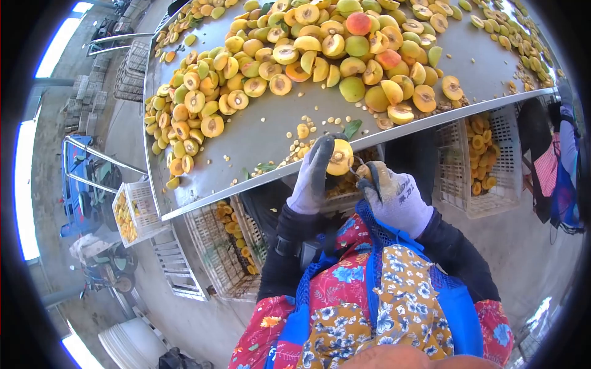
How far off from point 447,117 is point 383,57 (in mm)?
200

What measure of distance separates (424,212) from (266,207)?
0.41m

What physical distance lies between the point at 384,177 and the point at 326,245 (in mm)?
240

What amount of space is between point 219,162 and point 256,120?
173 mm

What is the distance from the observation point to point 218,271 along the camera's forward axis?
33.52 inches

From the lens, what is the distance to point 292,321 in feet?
0.73

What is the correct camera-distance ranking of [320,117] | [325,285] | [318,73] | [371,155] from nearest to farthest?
1. [325,285]
2. [318,73]
3. [320,117]
4. [371,155]

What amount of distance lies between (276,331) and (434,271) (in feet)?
0.83

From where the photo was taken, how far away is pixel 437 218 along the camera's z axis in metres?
0.25

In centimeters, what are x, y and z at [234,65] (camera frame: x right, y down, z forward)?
(-18.6, -31.3, 40.7)

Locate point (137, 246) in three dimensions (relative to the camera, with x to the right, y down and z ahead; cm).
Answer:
(-224.9, 86.7, 169.0)

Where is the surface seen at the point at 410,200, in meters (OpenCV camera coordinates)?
(0.164, 0.027, 0.257)

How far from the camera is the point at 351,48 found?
1.127 ft

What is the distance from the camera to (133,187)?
2.585ft

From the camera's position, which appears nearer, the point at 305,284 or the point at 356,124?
the point at 305,284

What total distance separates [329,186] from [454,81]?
2.230 ft

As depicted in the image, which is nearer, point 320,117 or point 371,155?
point 320,117

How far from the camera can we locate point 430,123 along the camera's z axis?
0.33m

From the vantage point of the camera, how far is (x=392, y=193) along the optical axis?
0.25 m

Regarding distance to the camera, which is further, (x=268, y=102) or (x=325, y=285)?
(x=268, y=102)

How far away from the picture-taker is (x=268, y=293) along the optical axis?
31.1 cm

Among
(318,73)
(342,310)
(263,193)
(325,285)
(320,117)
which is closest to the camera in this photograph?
(342,310)

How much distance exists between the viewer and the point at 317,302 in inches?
9.31
